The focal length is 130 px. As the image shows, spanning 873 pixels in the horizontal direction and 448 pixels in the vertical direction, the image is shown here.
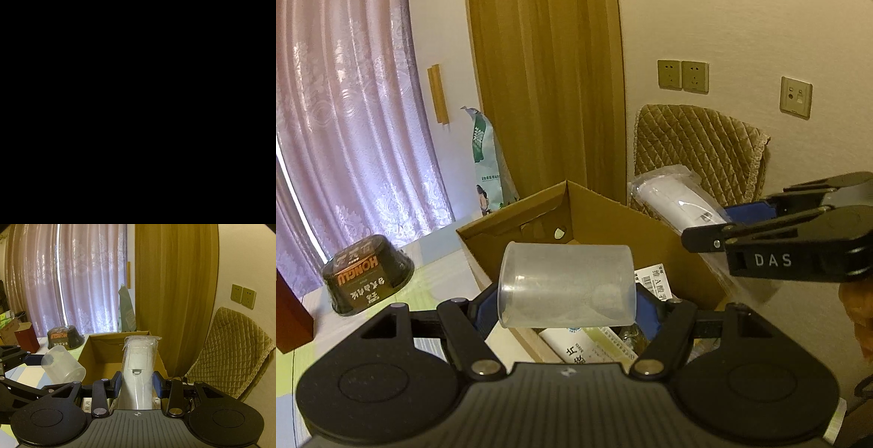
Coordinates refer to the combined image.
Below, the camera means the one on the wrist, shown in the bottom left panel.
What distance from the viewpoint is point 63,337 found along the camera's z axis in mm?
540

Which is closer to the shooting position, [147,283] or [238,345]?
[238,345]

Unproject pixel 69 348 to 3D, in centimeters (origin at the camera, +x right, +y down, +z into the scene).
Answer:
(-32.9, 2.6, 56.3)

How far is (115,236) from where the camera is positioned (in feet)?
3.331

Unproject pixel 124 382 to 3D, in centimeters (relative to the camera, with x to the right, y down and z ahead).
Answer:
(-1.4, 4.2, 13.2)

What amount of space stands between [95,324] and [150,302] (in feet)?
3.576

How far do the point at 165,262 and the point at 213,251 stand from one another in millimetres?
331

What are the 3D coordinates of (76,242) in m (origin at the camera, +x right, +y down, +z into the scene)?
(-0.687, -1.130, 0.994)

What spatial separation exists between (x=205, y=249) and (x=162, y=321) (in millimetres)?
515

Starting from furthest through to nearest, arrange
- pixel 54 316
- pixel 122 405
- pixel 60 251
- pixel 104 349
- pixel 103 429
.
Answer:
pixel 54 316 → pixel 60 251 → pixel 104 349 → pixel 122 405 → pixel 103 429

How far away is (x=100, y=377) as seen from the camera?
42.9 cm

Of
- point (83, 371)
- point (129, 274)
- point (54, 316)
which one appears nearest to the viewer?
point (83, 371)

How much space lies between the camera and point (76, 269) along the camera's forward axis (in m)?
1.176

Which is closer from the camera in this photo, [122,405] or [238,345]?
[122,405]

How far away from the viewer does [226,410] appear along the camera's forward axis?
4.9 centimetres

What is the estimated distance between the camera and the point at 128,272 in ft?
2.856

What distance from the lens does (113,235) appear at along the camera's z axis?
3.293 ft

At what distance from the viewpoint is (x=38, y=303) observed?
4.080 feet

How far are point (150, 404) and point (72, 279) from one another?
1572 mm

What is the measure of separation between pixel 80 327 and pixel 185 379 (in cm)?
135.8

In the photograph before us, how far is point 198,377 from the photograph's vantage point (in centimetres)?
76.1

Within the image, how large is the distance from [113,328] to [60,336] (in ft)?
3.570

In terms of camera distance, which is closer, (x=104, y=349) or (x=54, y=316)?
(x=104, y=349)
